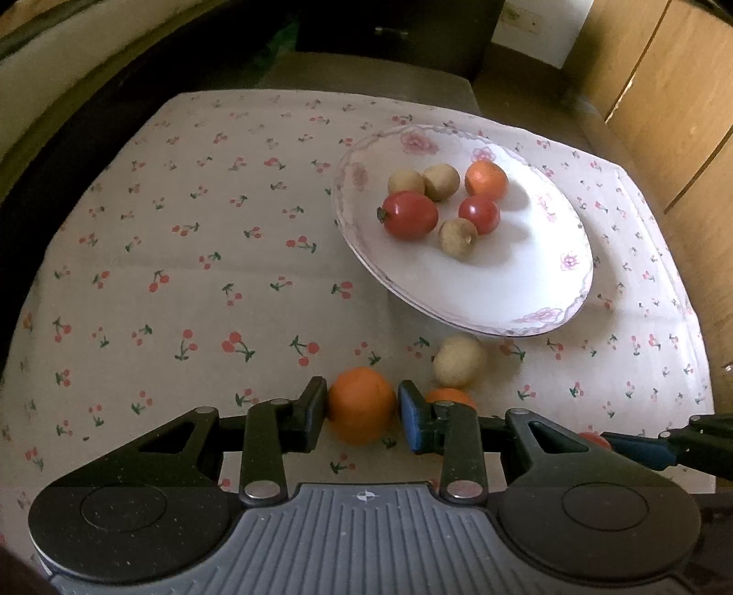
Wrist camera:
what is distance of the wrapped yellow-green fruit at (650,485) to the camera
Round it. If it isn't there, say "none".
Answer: none
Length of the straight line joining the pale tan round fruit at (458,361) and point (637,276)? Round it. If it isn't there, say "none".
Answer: around 9 inches
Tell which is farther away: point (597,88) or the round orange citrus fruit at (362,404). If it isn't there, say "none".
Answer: point (597,88)
